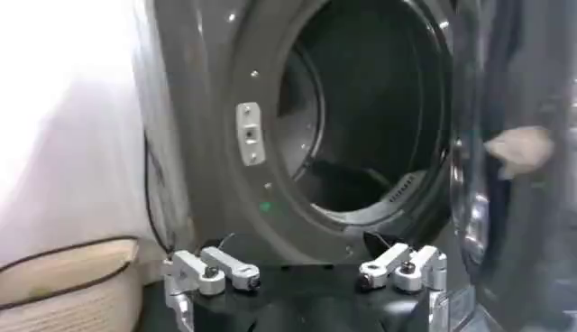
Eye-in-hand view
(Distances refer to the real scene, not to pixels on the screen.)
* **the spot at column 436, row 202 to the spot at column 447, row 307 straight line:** 11.3 inches
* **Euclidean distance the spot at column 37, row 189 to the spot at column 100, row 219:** 8.8 inches
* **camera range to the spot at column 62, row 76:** 39.7 inches
